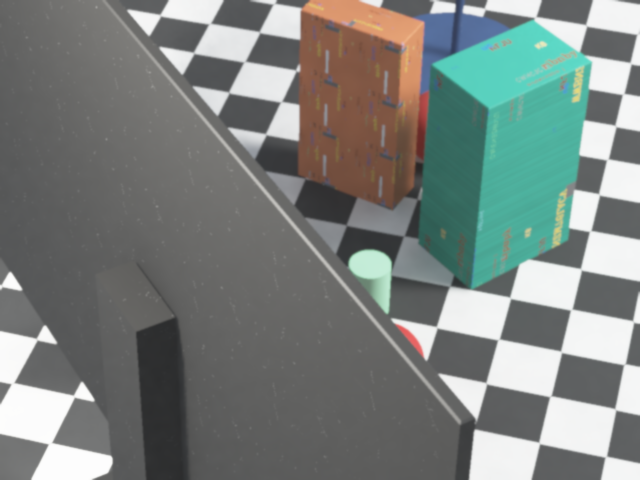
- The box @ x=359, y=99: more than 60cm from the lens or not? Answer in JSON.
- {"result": true}
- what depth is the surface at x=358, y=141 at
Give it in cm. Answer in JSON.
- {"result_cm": 154}
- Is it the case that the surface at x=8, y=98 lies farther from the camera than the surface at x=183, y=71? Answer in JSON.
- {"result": false}
